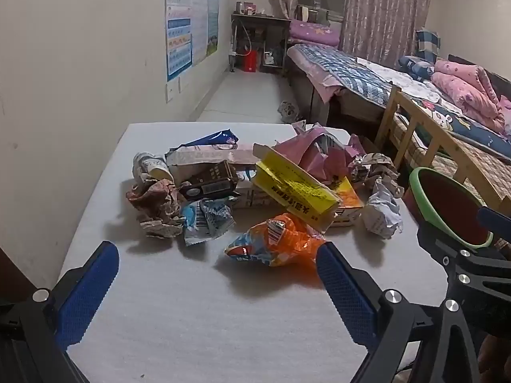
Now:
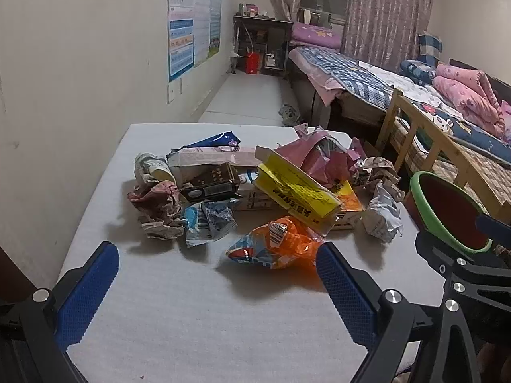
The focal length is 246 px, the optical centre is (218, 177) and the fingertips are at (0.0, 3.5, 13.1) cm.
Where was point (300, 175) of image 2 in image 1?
[299, 172]
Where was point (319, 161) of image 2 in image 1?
[317, 157]
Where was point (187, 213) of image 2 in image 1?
[185, 212]
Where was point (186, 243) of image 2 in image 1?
[185, 242]
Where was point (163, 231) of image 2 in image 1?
[161, 229]
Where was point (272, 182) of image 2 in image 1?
[270, 180]
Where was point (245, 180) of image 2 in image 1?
[243, 177]
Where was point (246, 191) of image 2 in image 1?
[244, 189]
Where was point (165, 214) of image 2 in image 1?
[163, 212]
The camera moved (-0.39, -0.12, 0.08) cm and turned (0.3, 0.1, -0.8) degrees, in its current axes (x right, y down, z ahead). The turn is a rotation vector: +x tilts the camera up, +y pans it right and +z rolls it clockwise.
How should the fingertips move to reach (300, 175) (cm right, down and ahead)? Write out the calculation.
Same point in image 1: (299, 172)
Lens distortion: small
With the camera's turn undone = (299, 172) rotated by (-0.3, -0.1, 0.8) degrees = (299, 174)
Disparity in x = 299 - 300 = -1 px, too small to triangulate
Depth by eye ≈ 27.9 cm
Right of the camera ≈ 9.8 cm
Down from the camera ≈ -0.3 cm
Offset = (right, down, depth) - fingertips = (9.8, -0.3, 27.9) - (0.0, 3.5, 13.1) = (9.8, -3.8, 14.8) cm
Between the fingers? no
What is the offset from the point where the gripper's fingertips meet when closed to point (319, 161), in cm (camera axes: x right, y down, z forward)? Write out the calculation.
Same point in image 1: (317, 157)
Lens distortion: small
With the camera's turn undone = (317, 157) rotated by (-0.3, -0.1, 0.8) degrees = (317, 160)
Disparity in x = 317 - 319 = -2 px, too small to triangulate
Depth by eye ≈ 29.0 cm
Right of the camera ≈ 12.7 cm
Down from the camera ≈ -2.1 cm
Offset = (right, down, depth) - fingertips = (12.7, -2.1, 29.0) - (0.0, 3.5, 13.1) = (12.7, -5.6, 15.9) cm
Between the fingers? no
